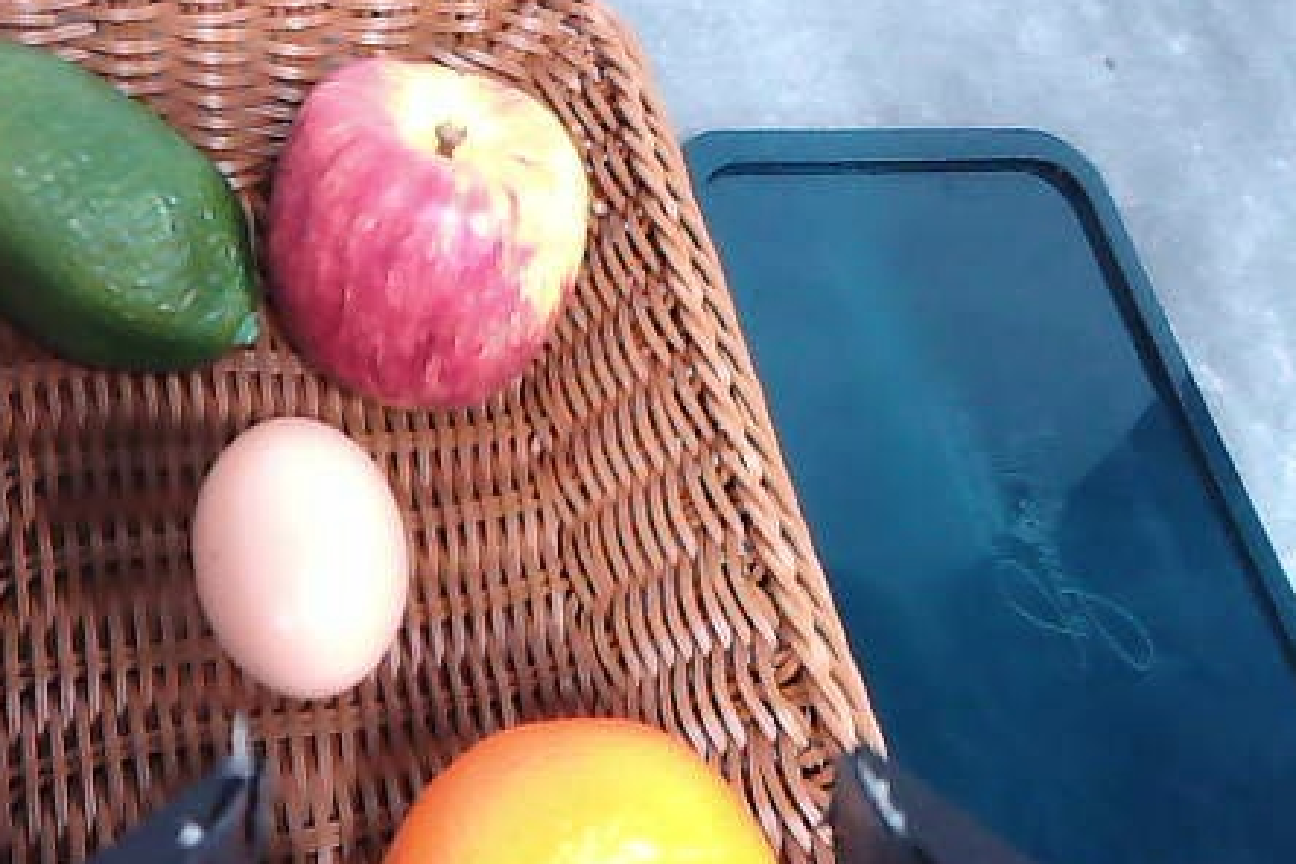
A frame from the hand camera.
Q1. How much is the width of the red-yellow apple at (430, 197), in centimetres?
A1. ~6.7 centimetres.

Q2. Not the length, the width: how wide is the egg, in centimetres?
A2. ~4.2 centimetres.

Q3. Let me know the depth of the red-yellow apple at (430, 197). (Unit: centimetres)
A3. ~26.9 centimetres.

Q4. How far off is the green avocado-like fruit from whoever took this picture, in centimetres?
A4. ~26.5 centimetres.

